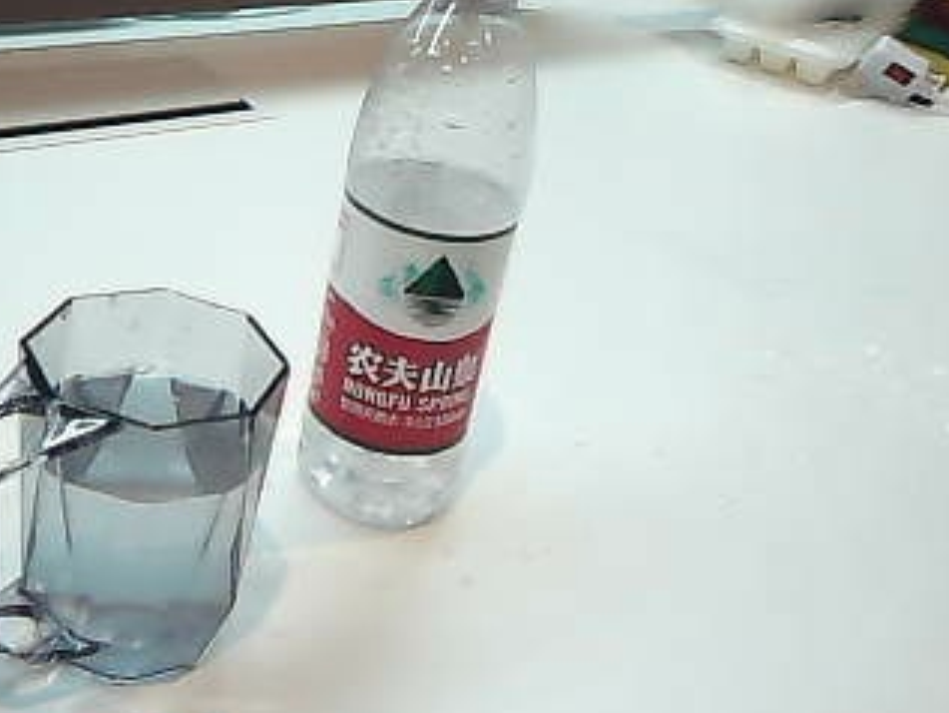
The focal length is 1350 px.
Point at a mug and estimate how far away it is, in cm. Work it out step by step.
Position in the image: (115, 483)
Endpoints: (65, 675), (148, 288)
Apparent size = √((148 - 65)² + (675 - 288)²) = 396 px
True size ≈ 12.7 cm
Distance from the camera = focal length × true size / apparent size = 1350 × 12.7 / 396 = 43.3 cm
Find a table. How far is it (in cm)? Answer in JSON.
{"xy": [767, 414], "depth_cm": 64.4}
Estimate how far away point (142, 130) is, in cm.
85.1
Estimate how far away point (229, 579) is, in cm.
44.2
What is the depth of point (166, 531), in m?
0.408
